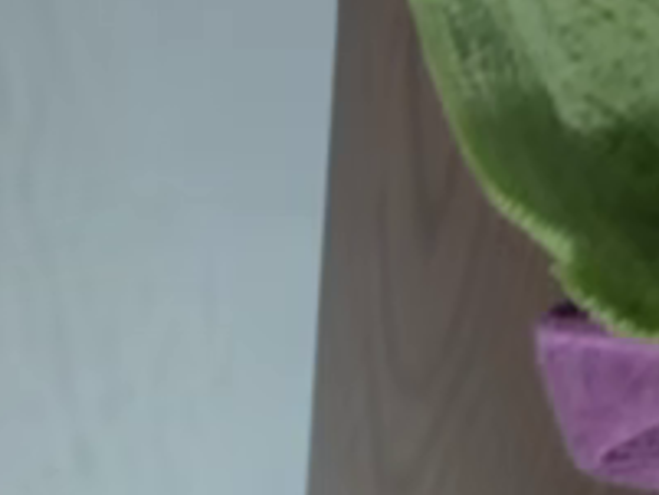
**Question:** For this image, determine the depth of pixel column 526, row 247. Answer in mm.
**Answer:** 302mm

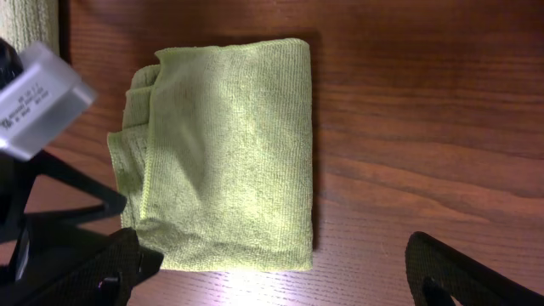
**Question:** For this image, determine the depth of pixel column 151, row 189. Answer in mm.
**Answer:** 218mm

